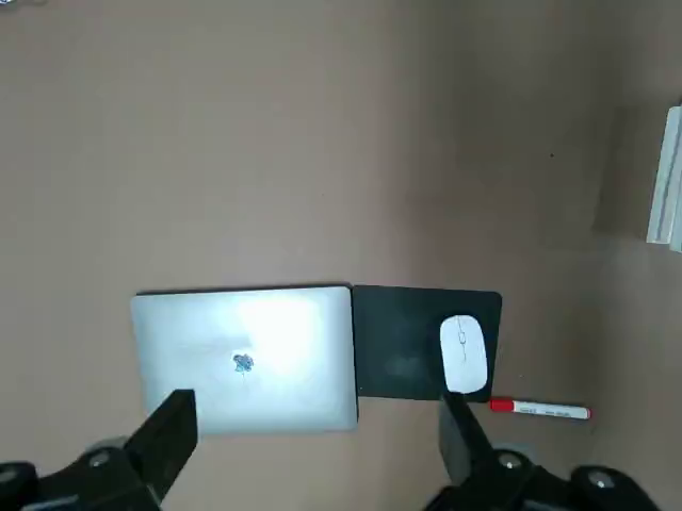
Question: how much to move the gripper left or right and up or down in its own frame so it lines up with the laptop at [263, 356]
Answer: Left: 10.9 cm / down: 13.3 cm

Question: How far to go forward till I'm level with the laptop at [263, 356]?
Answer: 40.3 cm

